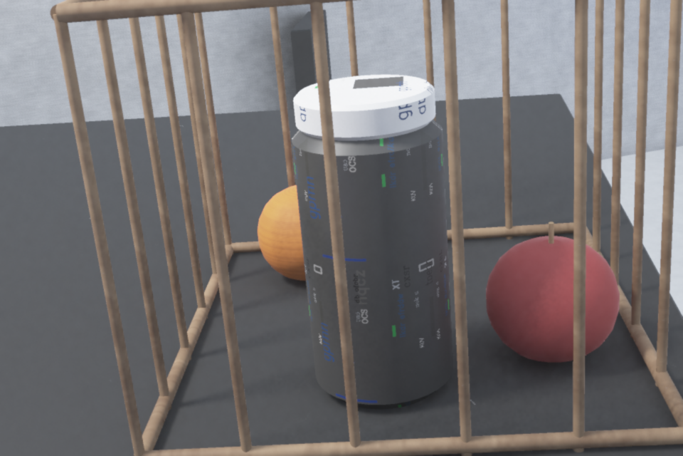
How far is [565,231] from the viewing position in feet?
2.009

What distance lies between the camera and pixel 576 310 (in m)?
0.370

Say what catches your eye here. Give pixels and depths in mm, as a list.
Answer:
- jar (378, 238): 400 mm

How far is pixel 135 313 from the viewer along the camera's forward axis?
556 millimetres

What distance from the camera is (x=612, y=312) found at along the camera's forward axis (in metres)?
0.442

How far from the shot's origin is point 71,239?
68.7cm

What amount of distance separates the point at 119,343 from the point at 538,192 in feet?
1.309

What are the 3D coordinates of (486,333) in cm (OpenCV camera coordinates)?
(7.6, 5.5, 49.8)

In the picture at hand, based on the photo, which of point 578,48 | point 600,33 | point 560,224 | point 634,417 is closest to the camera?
point 578,48

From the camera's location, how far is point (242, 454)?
39.9cm

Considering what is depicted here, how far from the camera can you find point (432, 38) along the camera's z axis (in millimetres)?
3458

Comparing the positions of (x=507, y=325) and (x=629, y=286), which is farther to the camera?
(x=629, y=286)

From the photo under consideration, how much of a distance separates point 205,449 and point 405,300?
106 millimetres

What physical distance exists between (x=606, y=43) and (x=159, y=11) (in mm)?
3556

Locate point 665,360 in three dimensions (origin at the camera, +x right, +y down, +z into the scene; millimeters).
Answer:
(147, 60, 429)

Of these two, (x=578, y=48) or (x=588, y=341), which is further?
(x=588, y=341)

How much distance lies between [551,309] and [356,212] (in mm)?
105

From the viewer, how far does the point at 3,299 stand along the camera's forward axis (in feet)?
1.943
